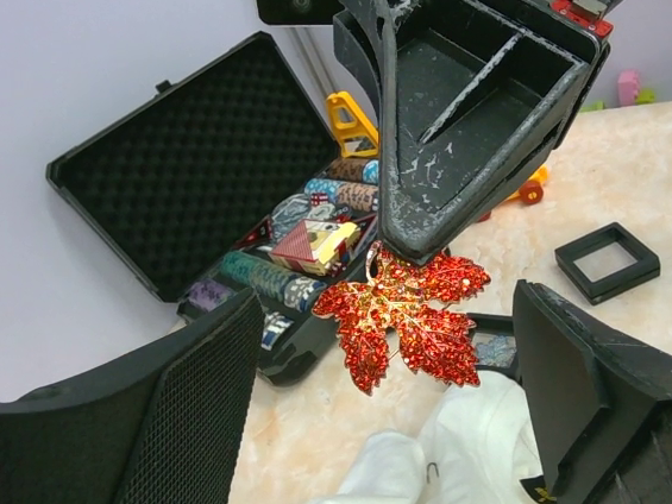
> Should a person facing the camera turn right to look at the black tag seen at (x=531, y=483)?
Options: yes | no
no
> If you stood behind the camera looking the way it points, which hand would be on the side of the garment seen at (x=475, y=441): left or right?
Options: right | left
right
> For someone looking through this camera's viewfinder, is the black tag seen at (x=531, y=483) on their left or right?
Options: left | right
right
